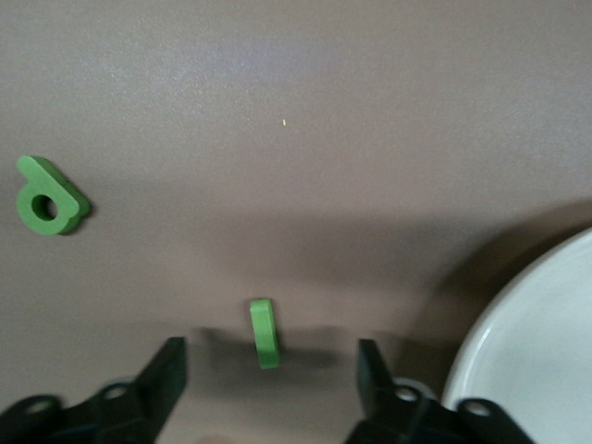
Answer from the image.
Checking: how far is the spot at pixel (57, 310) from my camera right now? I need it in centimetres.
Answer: 16.7 centimetres
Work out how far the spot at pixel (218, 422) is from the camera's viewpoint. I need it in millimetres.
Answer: 174 millimetres
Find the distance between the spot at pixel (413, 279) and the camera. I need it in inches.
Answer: 6.3 inches
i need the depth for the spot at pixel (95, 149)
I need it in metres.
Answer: 0.156 metres
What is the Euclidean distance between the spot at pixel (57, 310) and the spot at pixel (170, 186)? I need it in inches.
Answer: 3.2 inches
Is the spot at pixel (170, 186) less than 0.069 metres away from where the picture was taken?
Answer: no
